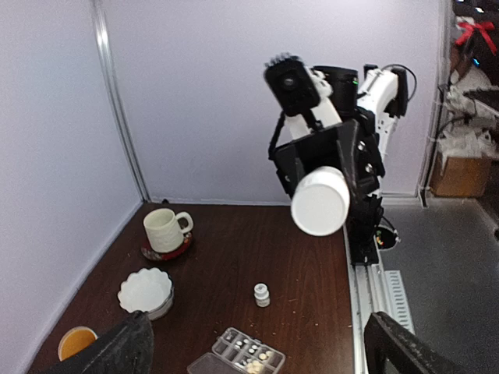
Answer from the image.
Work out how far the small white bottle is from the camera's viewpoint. The small white bottle has a depth from the camera of 508 millimetres.
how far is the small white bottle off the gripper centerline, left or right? Seen from the wrist camera, the small white bottle is offset from the fingertips by 7 millimetres to the right.
